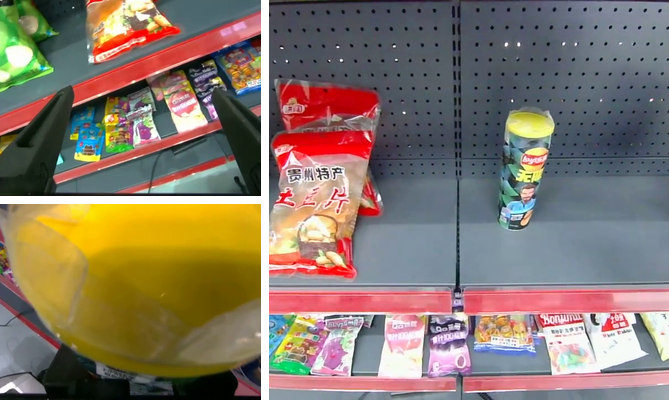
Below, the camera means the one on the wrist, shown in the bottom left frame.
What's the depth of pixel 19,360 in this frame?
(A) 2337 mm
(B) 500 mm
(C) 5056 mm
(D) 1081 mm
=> D
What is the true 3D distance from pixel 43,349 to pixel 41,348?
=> 15 mm
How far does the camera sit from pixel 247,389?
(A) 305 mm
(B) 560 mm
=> A
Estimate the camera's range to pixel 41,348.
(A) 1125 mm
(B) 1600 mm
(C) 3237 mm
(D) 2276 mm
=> A
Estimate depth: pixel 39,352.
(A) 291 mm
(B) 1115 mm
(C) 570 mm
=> B
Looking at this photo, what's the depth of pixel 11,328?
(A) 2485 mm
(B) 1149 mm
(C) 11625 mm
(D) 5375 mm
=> B
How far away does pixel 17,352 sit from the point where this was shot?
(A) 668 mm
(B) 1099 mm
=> B
